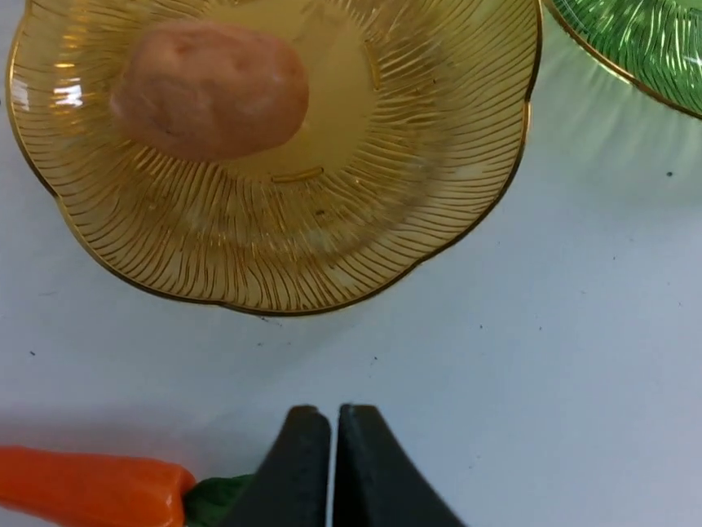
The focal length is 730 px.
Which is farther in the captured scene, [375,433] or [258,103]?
[258,103]

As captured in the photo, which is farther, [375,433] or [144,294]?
[144,294]

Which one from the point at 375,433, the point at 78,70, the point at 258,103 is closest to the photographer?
the point at 375,433

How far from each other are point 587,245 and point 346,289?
0.125 meters

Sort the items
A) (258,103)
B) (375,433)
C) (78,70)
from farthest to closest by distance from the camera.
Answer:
(78,70) → (258,103) → (375,433)

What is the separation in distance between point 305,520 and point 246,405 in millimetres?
283

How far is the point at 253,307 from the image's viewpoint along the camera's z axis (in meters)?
0.332

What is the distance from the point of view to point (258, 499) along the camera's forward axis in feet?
0.278

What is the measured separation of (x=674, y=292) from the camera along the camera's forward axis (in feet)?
1.217

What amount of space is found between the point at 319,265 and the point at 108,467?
13.3 centimetres

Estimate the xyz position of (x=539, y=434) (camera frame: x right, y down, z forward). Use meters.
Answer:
(0.090, 0.082, 0.359)

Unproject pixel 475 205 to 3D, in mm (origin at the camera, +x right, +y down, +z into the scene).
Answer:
(57, -27, 341)

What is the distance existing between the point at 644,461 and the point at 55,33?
13.67 inches

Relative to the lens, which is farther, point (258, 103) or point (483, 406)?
point (483, 406)

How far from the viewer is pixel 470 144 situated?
14.16 inches

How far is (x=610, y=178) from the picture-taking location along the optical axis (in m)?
0.379

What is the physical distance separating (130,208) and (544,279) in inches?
8.10

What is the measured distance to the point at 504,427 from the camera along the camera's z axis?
35.9 cm

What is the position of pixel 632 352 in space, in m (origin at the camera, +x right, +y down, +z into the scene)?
(0.136, 0.043, 0.366)

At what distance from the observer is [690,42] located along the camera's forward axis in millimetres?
385

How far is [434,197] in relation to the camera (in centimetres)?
35.7

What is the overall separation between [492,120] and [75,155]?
0.654 ft

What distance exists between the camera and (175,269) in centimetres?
34.1
